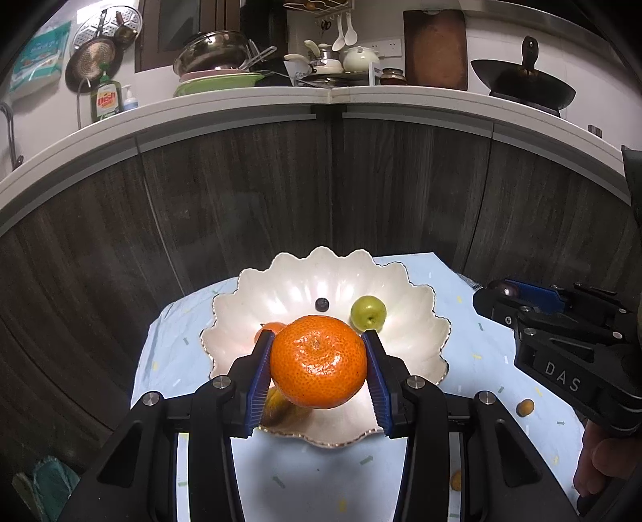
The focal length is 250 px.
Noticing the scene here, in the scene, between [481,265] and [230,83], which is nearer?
[481,265]

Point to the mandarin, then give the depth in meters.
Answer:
(318, 361), 0.090 meters

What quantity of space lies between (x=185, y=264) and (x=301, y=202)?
12.19 inches

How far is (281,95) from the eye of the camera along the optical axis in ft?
1.290

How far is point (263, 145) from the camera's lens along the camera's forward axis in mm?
443

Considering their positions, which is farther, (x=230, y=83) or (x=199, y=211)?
(x=230, y=83)

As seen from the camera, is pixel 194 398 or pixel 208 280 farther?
pixel 208 280

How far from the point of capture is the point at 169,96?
23.23 inches

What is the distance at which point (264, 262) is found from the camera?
1.898 feet

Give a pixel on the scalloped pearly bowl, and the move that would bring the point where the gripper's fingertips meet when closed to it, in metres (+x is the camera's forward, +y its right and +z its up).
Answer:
(422, 353), offset (0.129, 0.123, -0.059)

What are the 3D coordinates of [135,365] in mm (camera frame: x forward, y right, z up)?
(402, -398, -202)

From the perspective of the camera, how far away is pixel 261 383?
82 millimetres

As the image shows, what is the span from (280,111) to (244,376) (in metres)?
0.518

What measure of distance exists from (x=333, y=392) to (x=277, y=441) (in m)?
0.191

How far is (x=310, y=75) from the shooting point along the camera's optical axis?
0.830 m

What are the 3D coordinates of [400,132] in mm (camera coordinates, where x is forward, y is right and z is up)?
(427, 170, 288)

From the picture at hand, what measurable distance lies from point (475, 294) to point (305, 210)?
0.511 metres

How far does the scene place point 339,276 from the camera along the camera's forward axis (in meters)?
0.378

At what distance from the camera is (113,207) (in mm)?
284
